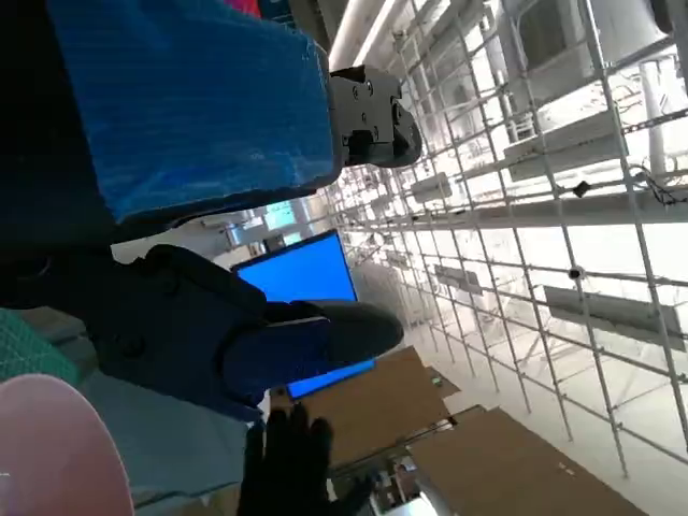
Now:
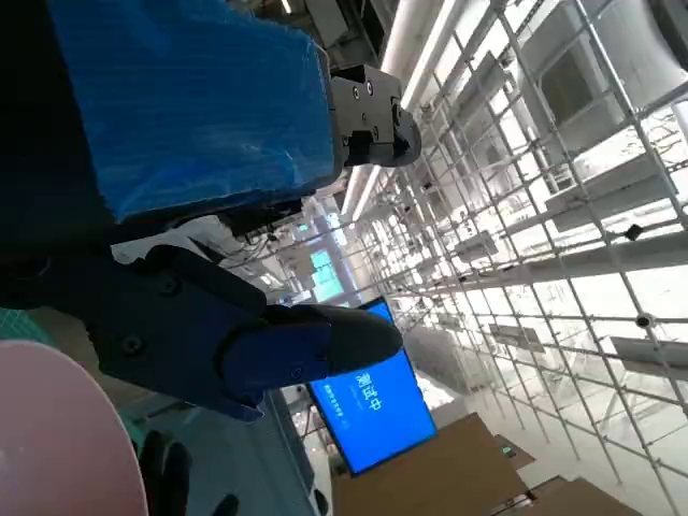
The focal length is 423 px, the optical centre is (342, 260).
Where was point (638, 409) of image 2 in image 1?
[555, 350]
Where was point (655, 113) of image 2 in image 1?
[623, 70]
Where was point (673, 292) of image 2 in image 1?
[605, 249]
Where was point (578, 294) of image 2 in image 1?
[521, 243]
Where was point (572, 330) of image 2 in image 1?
[510, 277]
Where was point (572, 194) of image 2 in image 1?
[530, 144]
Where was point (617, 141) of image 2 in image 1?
[582, 95]
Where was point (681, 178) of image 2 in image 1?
[633, 141]
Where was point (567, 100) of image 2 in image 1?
[541, 45]
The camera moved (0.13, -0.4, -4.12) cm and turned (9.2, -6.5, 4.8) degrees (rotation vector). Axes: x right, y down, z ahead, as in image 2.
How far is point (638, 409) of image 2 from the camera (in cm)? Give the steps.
Same point in image 1: (555, 350)
Lens distortion: small
Without the rotation = (555, 350) rotated by (-9.2, 6.5, -4.8) degrees = (642, 410)
Disparity in x = 642 - 638 = 4 px, too small to triangulate
Depth ≈ 362.4 cm
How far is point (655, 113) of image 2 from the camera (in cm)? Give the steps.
Same point in image 1: (623, 70)
Lens distortion: small
Without the rotation = (623, 70) rotated by (-9.2, 6.5, -4.8) degrees = (662, 110)
Disparity in x = 662 - 655 = 7 px, too small to triangulate
Depth ≈ 255.4 cm
